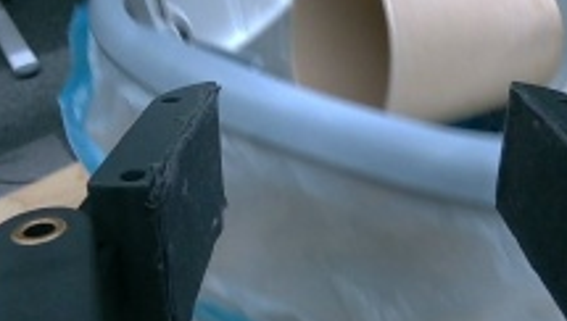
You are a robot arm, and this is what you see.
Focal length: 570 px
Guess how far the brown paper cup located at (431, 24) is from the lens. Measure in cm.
18.3 cm
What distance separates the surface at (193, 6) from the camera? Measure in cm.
17.1 cm
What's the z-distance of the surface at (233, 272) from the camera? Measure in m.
0.171 m
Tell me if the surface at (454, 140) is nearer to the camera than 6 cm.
no
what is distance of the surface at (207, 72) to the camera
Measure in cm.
14.5 cm
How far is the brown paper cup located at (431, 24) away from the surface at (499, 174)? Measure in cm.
8.3 cm
